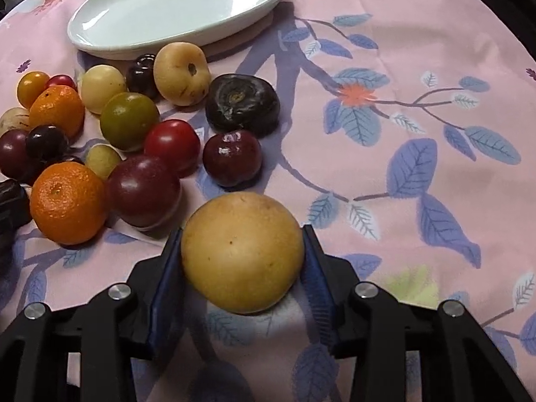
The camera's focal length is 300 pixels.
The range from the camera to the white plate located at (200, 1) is 31.5 centimetres.
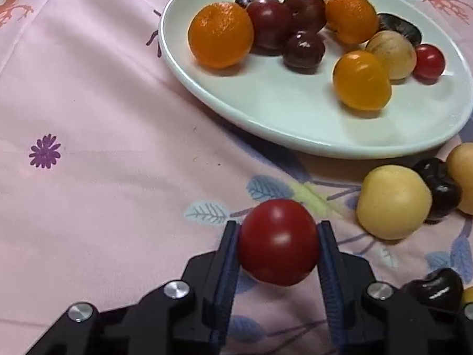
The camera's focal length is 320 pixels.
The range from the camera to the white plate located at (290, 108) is 21.3 centimetres.
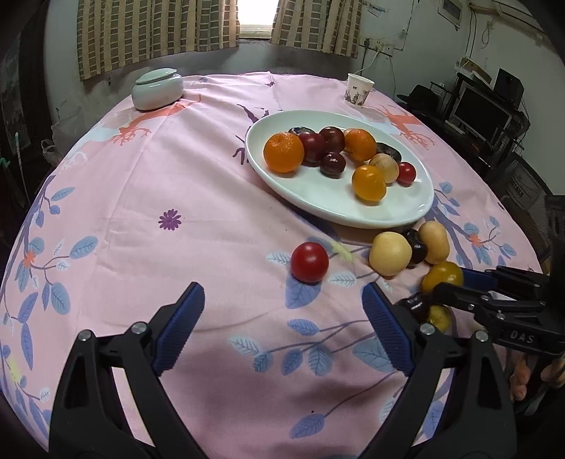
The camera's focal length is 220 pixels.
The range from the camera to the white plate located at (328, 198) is 23.2 centimetres.
